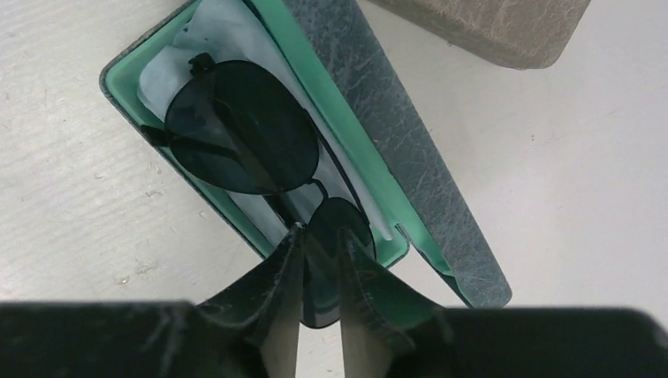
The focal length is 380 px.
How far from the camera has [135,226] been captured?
0.606 feet

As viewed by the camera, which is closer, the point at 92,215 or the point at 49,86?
the point at 49,86

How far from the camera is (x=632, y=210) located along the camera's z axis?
0.891 ft

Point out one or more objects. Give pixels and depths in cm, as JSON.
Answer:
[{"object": "open blue case", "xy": [125, 73], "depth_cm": 14.4}, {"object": "case lid", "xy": [390, 126], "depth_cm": 10.9}]

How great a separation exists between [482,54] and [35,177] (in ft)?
0.715

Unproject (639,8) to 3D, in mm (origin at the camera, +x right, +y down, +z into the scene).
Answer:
(168, -99, 215)

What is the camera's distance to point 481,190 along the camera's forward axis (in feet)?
0.755

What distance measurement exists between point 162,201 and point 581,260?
0.922 feet

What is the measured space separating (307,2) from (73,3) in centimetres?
11.5

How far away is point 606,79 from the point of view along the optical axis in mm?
226

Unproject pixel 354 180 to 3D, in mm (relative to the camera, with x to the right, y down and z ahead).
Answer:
(9, -4, 183)

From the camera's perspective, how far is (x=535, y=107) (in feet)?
0.720

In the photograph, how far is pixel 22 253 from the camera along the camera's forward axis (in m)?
0.175

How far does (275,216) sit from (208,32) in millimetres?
87

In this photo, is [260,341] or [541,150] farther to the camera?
[541,150]

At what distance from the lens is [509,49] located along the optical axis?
0.545 feet

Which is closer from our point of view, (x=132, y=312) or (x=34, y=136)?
(x=132, y=312)

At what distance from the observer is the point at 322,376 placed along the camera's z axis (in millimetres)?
252
